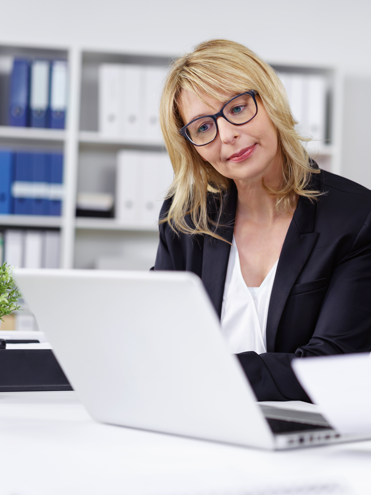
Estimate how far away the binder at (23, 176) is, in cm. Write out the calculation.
Opposite edges: (22, 151), (22, 214)
Physical size ≈ 29.0 cm
Apparent size = 214 - 151 = 63 px
Focal length ≈ 1130 px
Distance = focal length · physical size / apparent size = 1130 · 29.0 / 63 = 520.2 cm
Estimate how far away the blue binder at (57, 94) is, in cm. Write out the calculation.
Opposite edges: (60, 60), (57, 128)
Physical size ≈ 31.7 cm
Apparent size = √((60 - 57)² + (128 - 60)²) = 68 px
Distance = focal length · physical size / apparent size = 1130 · 31.7 / 68 = 526.8 cm
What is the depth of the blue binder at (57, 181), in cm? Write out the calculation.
Opposite edges: (57, 152), (56, 215)
Physical size ≈ 29.3 cm
Apparent size = √((57 - 56)² + (215 - 152)²) = 63 px
Distance = focal length · physical size / apparent size = 1130 · 29.3 / 63 = 525.5 cm
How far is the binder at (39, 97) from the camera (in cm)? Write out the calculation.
Opposite edges: (40, 60), (38, 127)
Physical size ≈ 31.0 cm
Apparent size = √((40 - 38)² + (127 - 60)²) = 67 px
Distance = focal length · physical size / apparent size = 1130 · 31.0 / 67 = 522.8 cm
